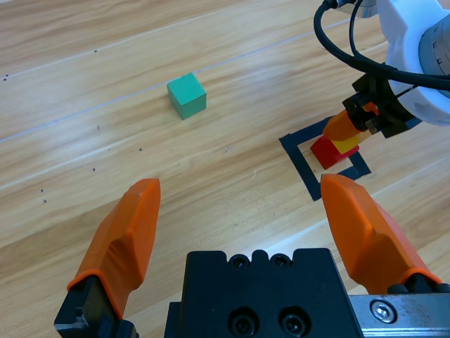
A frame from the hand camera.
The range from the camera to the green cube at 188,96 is 0.375 metres.
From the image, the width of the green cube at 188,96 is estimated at 0.052 metres.
